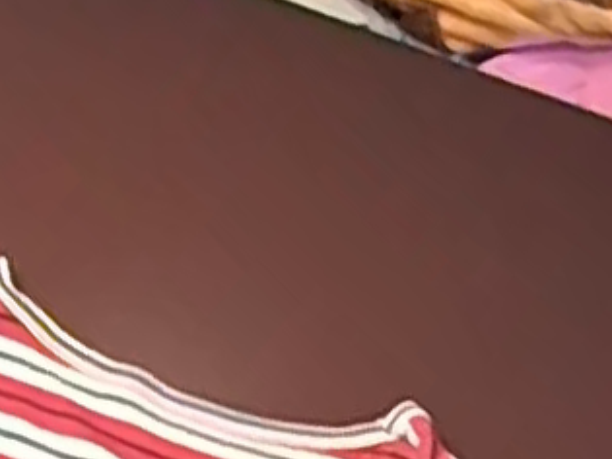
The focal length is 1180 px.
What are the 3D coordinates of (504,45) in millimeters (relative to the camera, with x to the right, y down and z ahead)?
(190, -177, 1136)

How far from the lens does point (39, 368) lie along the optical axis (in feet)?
2.001

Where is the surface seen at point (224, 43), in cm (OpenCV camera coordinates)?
(-8.8, -20.1, 126.2)

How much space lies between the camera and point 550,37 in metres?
1.120

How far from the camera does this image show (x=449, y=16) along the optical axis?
3.690 ft

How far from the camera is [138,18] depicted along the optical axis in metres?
1.268

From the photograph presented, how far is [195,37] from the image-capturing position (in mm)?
1267

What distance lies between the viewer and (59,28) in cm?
122.8

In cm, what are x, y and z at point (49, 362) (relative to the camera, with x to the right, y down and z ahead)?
(-13.4, 7.0, 61.2)

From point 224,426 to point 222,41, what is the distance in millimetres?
742

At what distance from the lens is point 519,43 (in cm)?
113.0

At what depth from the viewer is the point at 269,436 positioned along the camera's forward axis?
1.917 feet

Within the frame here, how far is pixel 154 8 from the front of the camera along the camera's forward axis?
1266 mm

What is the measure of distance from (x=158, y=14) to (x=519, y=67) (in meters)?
0.393

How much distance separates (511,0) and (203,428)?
659mm
